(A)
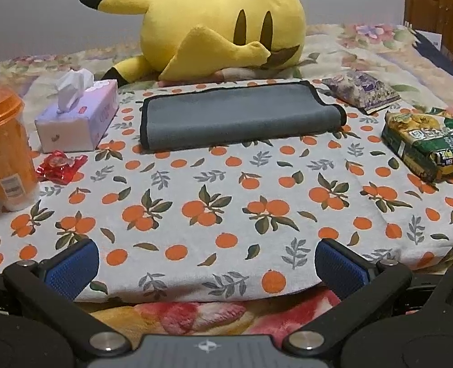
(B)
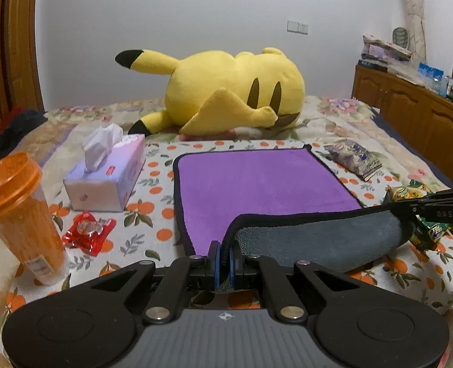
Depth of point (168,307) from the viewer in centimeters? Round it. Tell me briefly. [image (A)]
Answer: From the lens, point (168,307) is about 26 centimeters away.
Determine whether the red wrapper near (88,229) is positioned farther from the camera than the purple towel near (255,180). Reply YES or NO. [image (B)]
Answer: NO
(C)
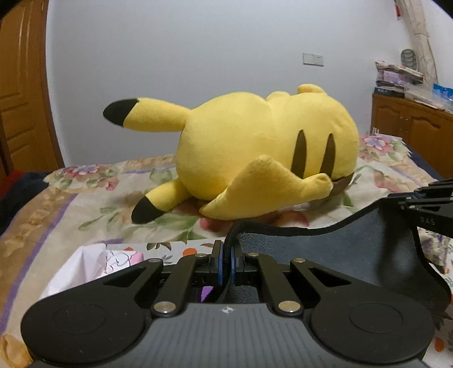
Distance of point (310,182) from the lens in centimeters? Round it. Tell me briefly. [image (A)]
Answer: Point (310,182) sits 39 centimeters from the camera.
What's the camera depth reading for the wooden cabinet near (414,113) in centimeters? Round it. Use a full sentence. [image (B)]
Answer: The scene depth at the wooden cabinet near (414,113) is 103 centimeters.
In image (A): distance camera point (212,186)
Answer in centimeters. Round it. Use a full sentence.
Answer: Seen from the camera, point (212,186) lies at a depth of 39 centimeters.
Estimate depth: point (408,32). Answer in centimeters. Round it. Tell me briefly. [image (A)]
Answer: From the lens, point (408,32) is about 97 centimeters away.
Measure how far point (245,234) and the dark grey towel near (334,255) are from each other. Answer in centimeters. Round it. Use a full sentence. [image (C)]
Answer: The estimated distance from the dark grey towel near (334,255) to point (245,234) is 10 centimeters.
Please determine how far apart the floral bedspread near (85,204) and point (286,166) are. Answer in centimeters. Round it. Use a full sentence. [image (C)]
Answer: Going straight from the floral bedspread near (85,204) to point (286,166) covers 47 centimeters.
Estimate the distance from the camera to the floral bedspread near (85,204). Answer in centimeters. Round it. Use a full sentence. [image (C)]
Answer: Measured from the camera, the floral bedspread near (85,204) is 44 centimeters away.
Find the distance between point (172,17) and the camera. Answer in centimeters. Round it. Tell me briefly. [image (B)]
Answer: Point (172,17) lies at roughly 120 centimeters from the camera.
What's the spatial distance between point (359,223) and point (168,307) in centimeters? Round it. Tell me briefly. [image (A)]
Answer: Point (359,223) and point (168,307) sit about 21 centimeters from each other.
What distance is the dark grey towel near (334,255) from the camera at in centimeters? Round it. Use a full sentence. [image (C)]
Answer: The range from the camera to the dark grey towel near (334,255) is 19 centimeters.
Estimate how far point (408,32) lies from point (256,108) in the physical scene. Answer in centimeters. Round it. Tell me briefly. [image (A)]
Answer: distance from point (256,108) to point (408,32) is roughly 85 centimeters
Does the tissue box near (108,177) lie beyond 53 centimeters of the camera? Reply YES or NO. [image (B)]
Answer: NO
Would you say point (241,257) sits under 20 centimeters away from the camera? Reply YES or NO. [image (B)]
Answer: YES
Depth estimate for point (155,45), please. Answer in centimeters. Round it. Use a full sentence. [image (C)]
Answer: The estimated depth of point (155,45) from the camera is 105 centimeters.
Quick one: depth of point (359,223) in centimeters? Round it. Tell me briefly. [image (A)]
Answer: The range from the camera to point (359,223) is 33 centimeters.
